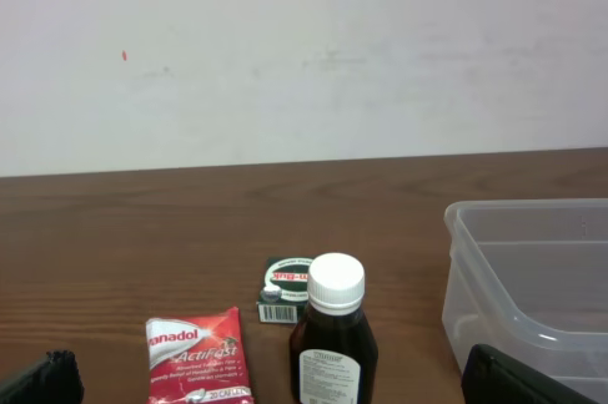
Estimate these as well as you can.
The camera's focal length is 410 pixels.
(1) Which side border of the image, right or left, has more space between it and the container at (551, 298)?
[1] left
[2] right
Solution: 1
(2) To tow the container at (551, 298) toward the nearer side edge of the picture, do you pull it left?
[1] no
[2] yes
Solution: 1
